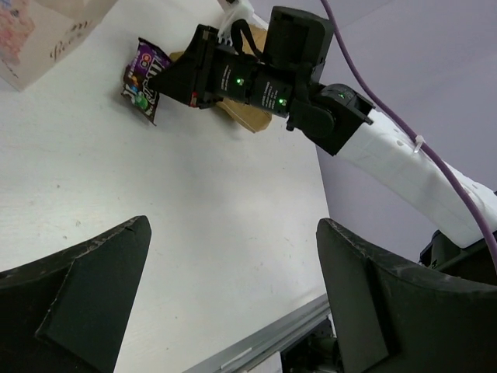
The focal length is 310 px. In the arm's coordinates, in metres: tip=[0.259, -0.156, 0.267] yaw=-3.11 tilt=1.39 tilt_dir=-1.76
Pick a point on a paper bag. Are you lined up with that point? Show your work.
Paper bag: pixel (40, 30)
Where the gripper would land, going straight down: (39, 268)
Gap right in the image ≈ -0.076 m
Gap up in the image ≈ 0.179 m
Image right, in the arm's axes = (cos(yaw), sin(yaw)) = (cos(-3.11), sin(-3.11)) = (-1.000, -0.032)
Image up, in the arm's axes = (-sin(yaw), cos(yaw)) = (0.032, -1.000)
Move = gap right × image right + gap up × image up = -0.076 × (-1.000, -0.032) + 0.179 × (0.032, -1.000) = (0.082, -0.177) m
Goal = tip + move = (0.259, -0.156) + (0.082, -0.177) = (0.341, -0.333) m
Length of the move = √(0.082² + (-0.177)²) = 0.195 m
Lined up (within 0.02 m)? 0.195 ≥ 0.02, so no
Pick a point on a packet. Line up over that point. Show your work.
Packet: pixel (151, 60)
Where the gripper would land, going straight down: (39, 268)
Gap right in the image ≈ 0.059 m
Gap up in the image ≈ 0.293 m
Image right, in the arm's axes = (cos(yaw), sin(yaw)) = (cos(-3.11), sin(-3.11)) = (-1.000, -0.032)
Image up, in the arm's axes = (-sin(yaw), cos(yaw)) = (0.032, -1.000)
Move = gap right × image right + gap up × image up = 0.059 × (-1.000, -0.032) + 0.293 × (0.032, -1.000) = (-0.050, -0.295) m
Goal = tip + move = (0.259, -0.156) + (-0.050, -0.295) = (0.209, -0.451) m
Length of the move = √((-0.050)² + (-0.295)²) = 0.299 m
Already lined up (within 0.02 m)? 0.299 ≥ 0.02, so no
